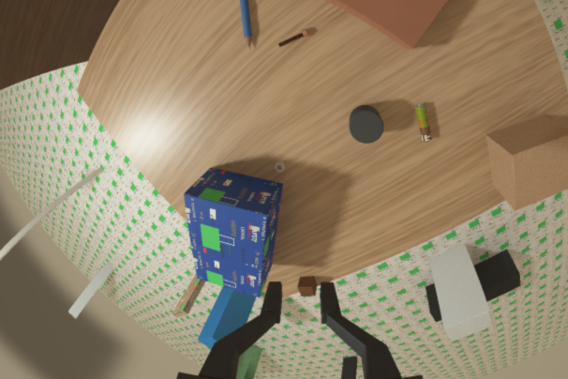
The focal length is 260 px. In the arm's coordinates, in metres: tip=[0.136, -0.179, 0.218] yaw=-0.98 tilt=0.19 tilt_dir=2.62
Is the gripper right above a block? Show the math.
Block: pixel (307, 286)
Spot straight below the gripper: (333, 138)
Gap right in the image ≈ -0.024 m
Gap up in the image ≈ -0.286 m
Image right, in the arm's axes = (cos(yaw), sin(yaw)) = (cos(-0.98), sin(-0.98)) = (0.557, -0.830)
Image up, in the arm's axes = (-sin(yaw), cos(yaw)) = (0.830, 0.557)
Move = gap right * image right + gap up * image up = -0.024 * (0.557, -0.830) + (-0.286) * (0.830, 0.557) = (-0.251, -0.139) m
Target = tip + move = (0.136, -0.179) + (-0.251, -0.139) = (-0.115, -0.318) m
Length of the move = sqrt((-0.251)^2 + (-0.139)^2) = 0.287 m
Lined up (within 0.02 m)? 0.287 >= 0.02, so no
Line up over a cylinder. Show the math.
Cylinder: pixel (366, 124)
Spot straight below the gripper: (333, 138)
Gap right in the image ≈ 0.039 m
Gap up in the image ≈ 0.034 m
Image right, in the arm's axes = (cos(yaw), sin(yaw)) = (cos(-0.98), sin(-0.98)) = (0.557, -0.830)
Image up, in the arm's axes = (-sin(yaw), cos(yaw)) = (0.830, 0.557)
Move = gap right * image right + gap up * image up = 0.039 * (0.557, -0.830) + 0.034 * (0.830, 0.557) = (0.050, -0.013) m
Target = tip + move = (0.136, -0.179) + (0.050, -0.013) = (0.186, -0.192) m
Length of the move = sqrt(0.050^2 + (-0.013)^2) = 0.052 m
Already lined up (within 0.02 m)? 0.052 >= 0.02, so no
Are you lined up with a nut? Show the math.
Nut: pixel (279, 169)
Spot straight below the gripper: (333, 138)
Gap right in the image ≈ -0.077 m
Gap up in the image ≈ -0.053 m
Image right, in the arm's axes = (cos(yaw), sin(yaw)) = (cos(-0.98), sin(-0.98)) = (0.557, -0.830)
Image up, in the arm's axes = (-sin(yaw), cos(yaw)) = (0.830, 0.557)
Move = gap right * image right + gap up * image up = -0.077 * (0.557, -0.830) + (-0.053) * (0.830, 0.557) = (-0.087, 0.034) m
Target = tip + move = (0.136, -0.179) + (-0.087, 0.034) = (0.049, -0.145) m
Length of the move = sqrt((-0.087)^2 + 0.034^2) = 0.093 m
Lined up (within 0.02 m)? 0.093 >= 0.02, so no
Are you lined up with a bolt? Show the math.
Bolt: pixel (294, 37)
Spot straight below the gripper: (333, 138)
Gap right in the image ≈ -0.053 m
Gap up in the image ≈ 0.136 m
Image right, in the arm's axes = (cos(yaw), sin(yaw)) = (cos(-0.98), sin(-0.98)) = (0.557, -0.830)
Image up, in the arm's axes = (-sin(yaw), cos(yaw)) = (0.830, 0.557)
Move = gap right * image right + gap up * image up = -0.053 * (0.557, -0.830) + 0.136 * (0.830, 0.557) = (0.083, 0.120) m
Target = tip + move = (0.136, -0.179) + (0.083, 0.120) = (0.219, -0.059) m
Length of the move = sqrt(0.083^2 + 0.120^2) = 0.146 m
Lined up (within 0.02 m)? 0.146 >= 0.02, so no
